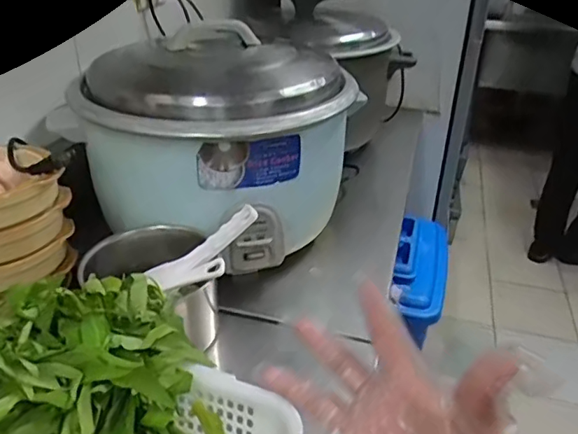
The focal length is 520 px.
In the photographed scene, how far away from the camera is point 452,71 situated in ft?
5.382

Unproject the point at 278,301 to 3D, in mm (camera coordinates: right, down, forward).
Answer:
(-16, 136, 845)

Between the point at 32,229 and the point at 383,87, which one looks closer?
the point at 32,229

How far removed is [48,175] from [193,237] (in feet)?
0.647

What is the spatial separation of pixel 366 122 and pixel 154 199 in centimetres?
82.1

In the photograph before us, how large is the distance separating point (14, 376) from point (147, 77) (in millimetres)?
471

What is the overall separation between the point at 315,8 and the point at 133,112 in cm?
66.5

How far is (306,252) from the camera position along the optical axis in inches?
36.91

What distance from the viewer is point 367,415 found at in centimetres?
31.0

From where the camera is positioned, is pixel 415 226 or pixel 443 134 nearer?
pixel 415 226

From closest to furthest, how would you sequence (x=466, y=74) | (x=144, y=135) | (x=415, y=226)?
1. (x=144, y=135)
2. (x=415, y=226)
3. (x=466, y=74)

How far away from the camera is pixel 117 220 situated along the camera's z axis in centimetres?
82.3

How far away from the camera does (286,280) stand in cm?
84.2

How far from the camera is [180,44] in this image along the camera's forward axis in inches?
32.01

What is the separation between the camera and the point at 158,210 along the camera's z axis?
0.732m

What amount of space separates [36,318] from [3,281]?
21.7 cm

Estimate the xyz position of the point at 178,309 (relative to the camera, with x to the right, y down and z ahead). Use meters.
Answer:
(-0.142, 0.119, 0.674)

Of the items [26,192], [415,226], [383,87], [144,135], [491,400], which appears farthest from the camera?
[415,226]

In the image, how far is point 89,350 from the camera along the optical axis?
45.0 cm

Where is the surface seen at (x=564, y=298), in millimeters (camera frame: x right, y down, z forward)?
(1198, 355, 2277)

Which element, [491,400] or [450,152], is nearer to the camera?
[491,400]

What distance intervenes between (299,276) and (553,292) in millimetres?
1821

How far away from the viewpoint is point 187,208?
72.2 cm
